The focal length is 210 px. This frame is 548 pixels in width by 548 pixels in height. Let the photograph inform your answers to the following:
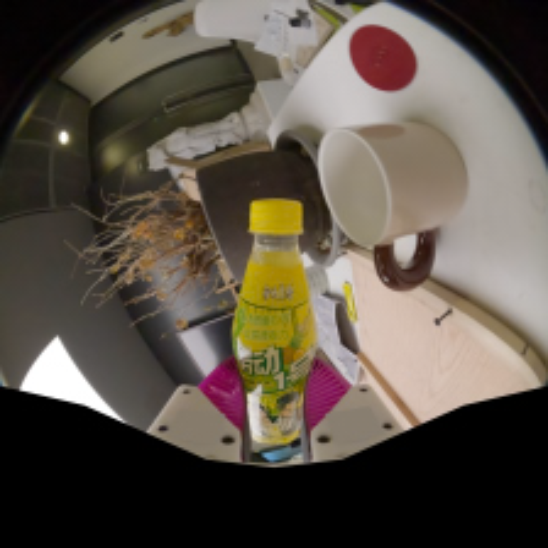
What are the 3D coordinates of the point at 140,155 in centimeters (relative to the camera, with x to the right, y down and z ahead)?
(-166.0, -146.5, 194.9)

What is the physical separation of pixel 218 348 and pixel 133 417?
1519 mm

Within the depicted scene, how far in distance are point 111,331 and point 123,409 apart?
3.052 feet

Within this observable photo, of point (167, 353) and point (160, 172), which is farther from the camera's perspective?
point (167, 353)

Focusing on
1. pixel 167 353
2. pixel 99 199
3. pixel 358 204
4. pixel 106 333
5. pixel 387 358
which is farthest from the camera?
pixel 167 353

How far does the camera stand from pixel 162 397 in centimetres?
225.0

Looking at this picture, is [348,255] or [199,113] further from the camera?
[199,113]

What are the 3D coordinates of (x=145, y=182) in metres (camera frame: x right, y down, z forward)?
(-1.550, -1.096, 2.057)

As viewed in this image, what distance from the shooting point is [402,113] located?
124 millimetres

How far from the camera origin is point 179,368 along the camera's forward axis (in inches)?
107.80

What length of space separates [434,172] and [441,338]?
187 mm

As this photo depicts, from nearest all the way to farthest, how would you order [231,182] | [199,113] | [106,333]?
[231,182] < [106,333] < [199,113]

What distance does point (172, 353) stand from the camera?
265.7cm

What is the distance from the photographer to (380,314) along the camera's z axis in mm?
317

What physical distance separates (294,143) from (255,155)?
3.27 inches

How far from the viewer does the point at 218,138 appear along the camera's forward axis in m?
1.702

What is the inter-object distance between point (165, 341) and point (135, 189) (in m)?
2.043

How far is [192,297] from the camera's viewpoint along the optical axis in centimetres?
251.8

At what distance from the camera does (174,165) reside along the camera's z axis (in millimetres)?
499

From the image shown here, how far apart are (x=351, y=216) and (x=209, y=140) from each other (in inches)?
81.10

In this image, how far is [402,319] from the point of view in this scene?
0.257 metres

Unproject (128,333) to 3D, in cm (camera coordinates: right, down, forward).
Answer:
(-188.6, 78.3, 220.4)
